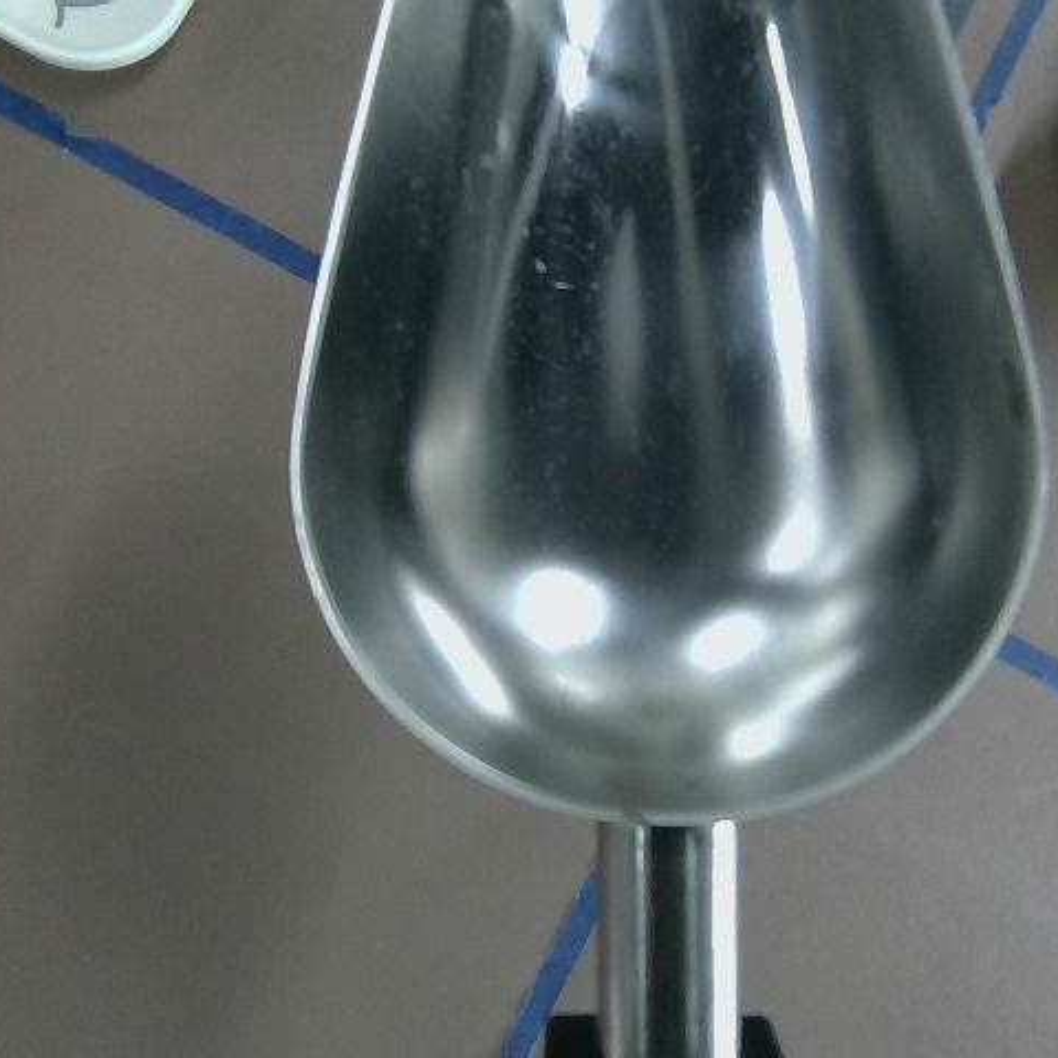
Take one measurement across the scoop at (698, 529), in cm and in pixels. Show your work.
Physical size ≈ 10.3 cm
Endpoints: (298, 529), (1037, 529)
Apparent size = 1037 - 298 = 739 px
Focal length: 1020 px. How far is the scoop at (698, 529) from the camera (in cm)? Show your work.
Depth = focal length * physical size / apparent size = 1020 * 10.3 / 739 = 14.2 cm
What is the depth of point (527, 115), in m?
0.159
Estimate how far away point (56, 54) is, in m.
0.310
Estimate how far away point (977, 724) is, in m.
0.361
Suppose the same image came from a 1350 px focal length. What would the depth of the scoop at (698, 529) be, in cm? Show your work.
Depth = focal length * physical size / apparent size = 1350 * 10.3 / 739 = 18.8 cm
